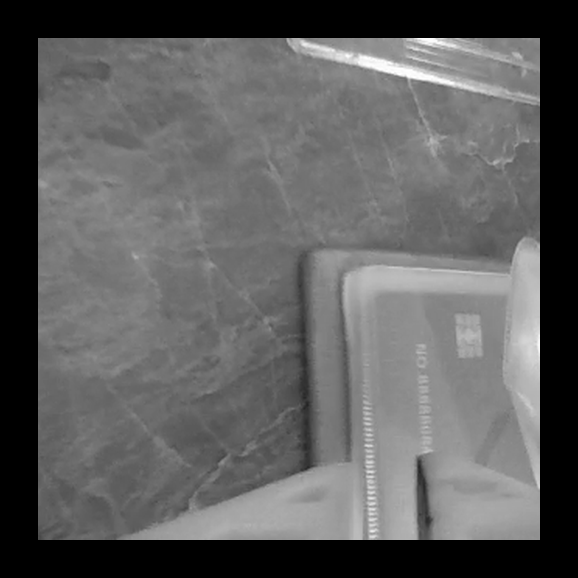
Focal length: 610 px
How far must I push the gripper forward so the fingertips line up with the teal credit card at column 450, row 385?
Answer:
That'd be 4.9 cm.
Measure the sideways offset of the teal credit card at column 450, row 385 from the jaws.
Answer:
About 1.5 cm right, I think.
